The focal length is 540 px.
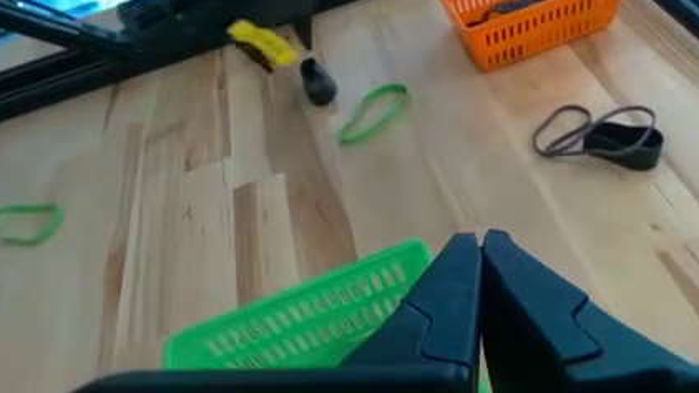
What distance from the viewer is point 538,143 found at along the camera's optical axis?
0.39 m

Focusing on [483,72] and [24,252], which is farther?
[24,252]

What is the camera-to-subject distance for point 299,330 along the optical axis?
1.071 feet

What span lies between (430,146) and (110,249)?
264 mm

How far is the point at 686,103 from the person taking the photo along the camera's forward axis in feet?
1.20

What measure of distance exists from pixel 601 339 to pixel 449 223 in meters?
0.31

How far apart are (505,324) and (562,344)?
1.8 cm

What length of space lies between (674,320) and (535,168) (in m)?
0.14

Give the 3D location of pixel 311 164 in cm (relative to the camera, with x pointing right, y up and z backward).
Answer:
(-2.9, 2.6, -44.9)

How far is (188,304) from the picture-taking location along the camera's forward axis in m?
0.40

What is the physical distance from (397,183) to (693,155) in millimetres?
211

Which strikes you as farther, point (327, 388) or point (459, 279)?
point (459, 279)

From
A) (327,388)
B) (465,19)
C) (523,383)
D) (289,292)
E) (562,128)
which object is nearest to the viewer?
(327,388)

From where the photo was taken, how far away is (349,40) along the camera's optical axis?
1.781 ft

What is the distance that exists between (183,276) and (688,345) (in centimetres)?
33.4

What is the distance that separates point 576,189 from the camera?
1.160 feet

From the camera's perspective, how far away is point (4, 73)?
0.65 metres

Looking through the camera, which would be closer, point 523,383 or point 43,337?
point 523,383

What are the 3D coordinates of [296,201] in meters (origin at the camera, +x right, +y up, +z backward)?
(-0.039, -0.003, -0.429)

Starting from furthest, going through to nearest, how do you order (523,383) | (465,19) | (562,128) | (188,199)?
(465,19)
(188,199)
(562,128)
(523,383)

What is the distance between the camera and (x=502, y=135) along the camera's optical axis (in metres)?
0.41

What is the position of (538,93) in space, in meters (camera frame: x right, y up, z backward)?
(0.154, 0.084, -0.419)

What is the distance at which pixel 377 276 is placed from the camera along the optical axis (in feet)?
1.02
